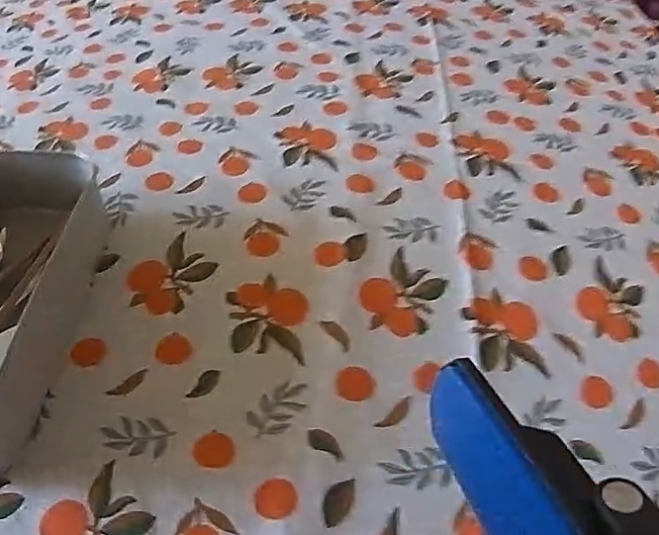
Prompt: Is the tin seen at (39, 353) more in the foreground than the surface at (207, 87)?
Response: yes

Prompt: Is the surface at (116, 65) more in the foreground than the surface at (499, 441)?
Response: no

Prompt: Is the surface at (204, 44) more in the foreground than the surface at (284, 162)?
Response: no

Prompt: Depth reading at the surface at (155, 137)?
Response: about 46.5 cm

